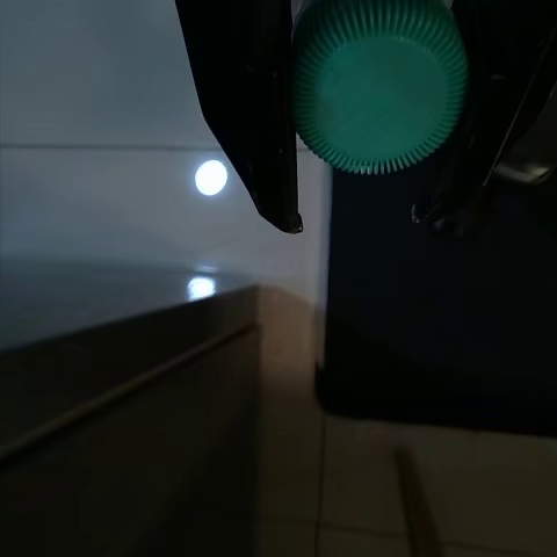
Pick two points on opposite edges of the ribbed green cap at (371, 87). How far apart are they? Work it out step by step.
True span ≈ 2.8 cm
Edges: (293, 87), (467, 87)
Apparent span = 467 - 293 = 174 px
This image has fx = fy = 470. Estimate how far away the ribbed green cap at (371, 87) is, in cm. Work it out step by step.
Depth = focal length · true span / apparent span = 470 · 2.8 / 174 = 7.6 cm
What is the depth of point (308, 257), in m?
0.710
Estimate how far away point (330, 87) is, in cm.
7.6
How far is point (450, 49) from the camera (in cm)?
7.0
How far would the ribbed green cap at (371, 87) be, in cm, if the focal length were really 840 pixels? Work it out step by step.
Depth = focal length · true span / apparent span = 840 · 2.8 / 174 = 13.5 cm
